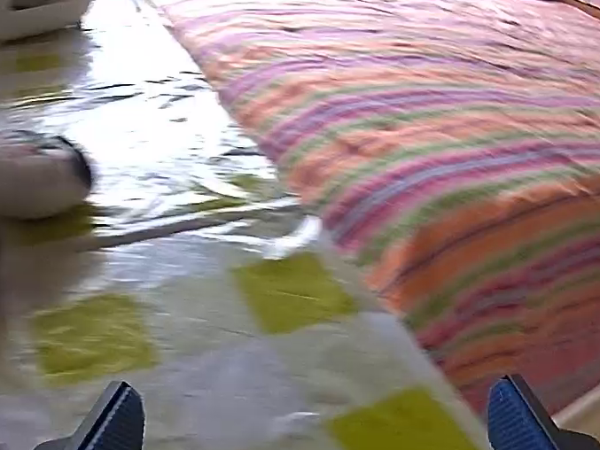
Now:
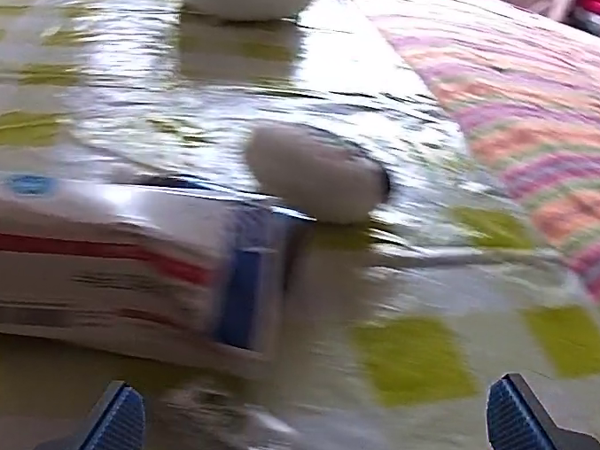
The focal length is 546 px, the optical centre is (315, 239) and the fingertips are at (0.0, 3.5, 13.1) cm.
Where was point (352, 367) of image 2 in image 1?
[26, 354]
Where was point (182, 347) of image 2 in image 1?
out of view
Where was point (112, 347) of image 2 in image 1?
out of view
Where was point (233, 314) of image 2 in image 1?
out of view
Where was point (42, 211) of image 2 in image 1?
out of view
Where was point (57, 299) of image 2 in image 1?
out of view
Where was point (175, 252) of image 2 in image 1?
out of view
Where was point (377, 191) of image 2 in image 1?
[73, 178]
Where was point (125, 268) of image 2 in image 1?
out of view
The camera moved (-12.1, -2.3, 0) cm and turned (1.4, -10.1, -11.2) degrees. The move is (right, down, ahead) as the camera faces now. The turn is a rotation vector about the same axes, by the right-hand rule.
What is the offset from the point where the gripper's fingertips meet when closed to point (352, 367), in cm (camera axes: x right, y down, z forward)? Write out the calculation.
Match in image 1: (26, 354)
Lens distortion: too large to triangulate
Depth ≈ 25.2 cm
Right of the camera = (x - centre x) * depth / focal length = (352 - 315) * 25.2 / 546 = 1.7 cm
Down from the camera = (y - centre y) * depth / focal length = (367 - 239) * 25.2 / 546 = 5.9 cm
Offset = (right, down, depth) - fingertips = (1.7, 5.9, 25.2) - (0.0, 3.5, 13.1) = (1.7, 2.4, 12.1) cm
Between the fingers? no
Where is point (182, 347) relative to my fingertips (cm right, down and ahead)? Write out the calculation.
Match in image 1: out of view, so can't triangulate
Depth ≈ 21.6 cm
Right of the camera ≈ -5.4 cm
Down from the camera ≈ 4.4 cm
Offset = (right, down, depth) - fingertips = (-5.4, 4.4, 21.6) - (0.0, 3.5, 13.1) = (-5.4, 0.9, 8.5) cm
Between the fingers? no
